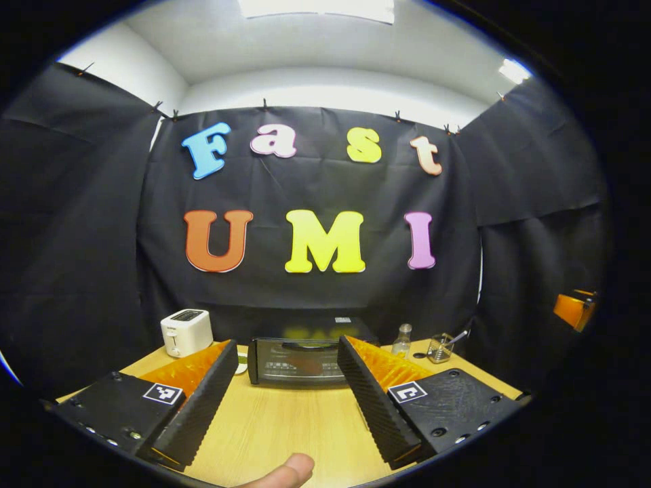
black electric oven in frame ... yes
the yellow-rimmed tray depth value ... no yellow-rimmed tray in this image
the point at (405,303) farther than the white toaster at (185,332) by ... 15.2 inches
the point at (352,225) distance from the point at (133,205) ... 37.4 inches
